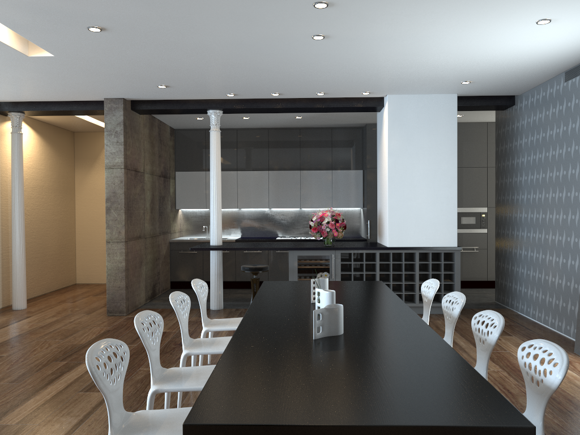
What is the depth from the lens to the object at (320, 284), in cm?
395.8
